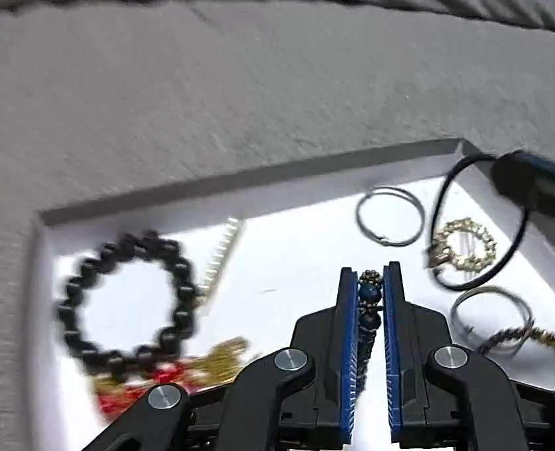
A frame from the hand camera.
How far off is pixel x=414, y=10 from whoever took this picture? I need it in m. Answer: roughly 0.615 m
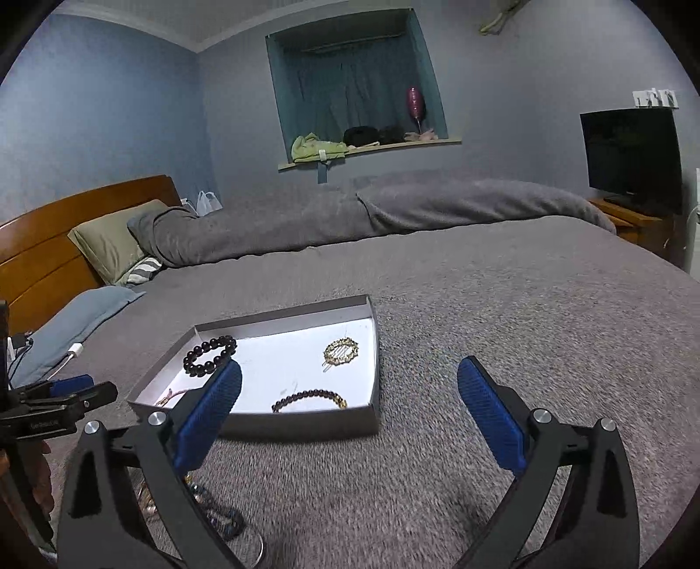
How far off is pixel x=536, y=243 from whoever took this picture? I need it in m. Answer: roughly 0.469 m
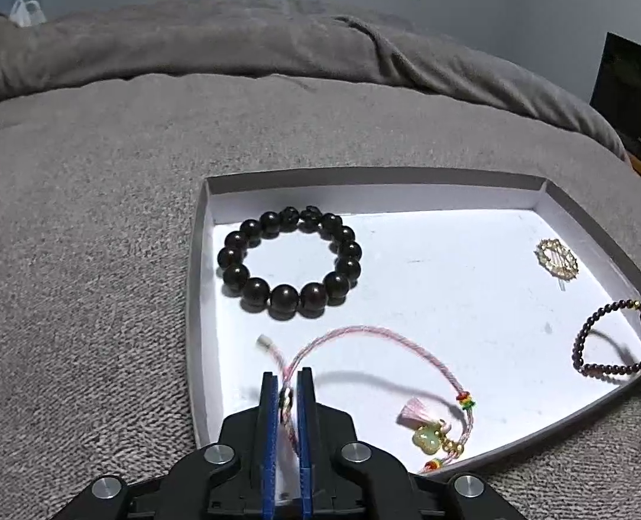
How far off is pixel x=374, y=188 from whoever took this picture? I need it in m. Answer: roughly 0.252 m
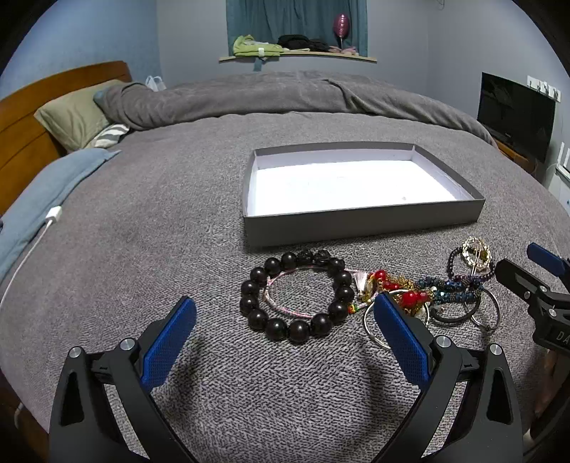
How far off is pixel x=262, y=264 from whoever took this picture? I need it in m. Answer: roughly 0.189 m
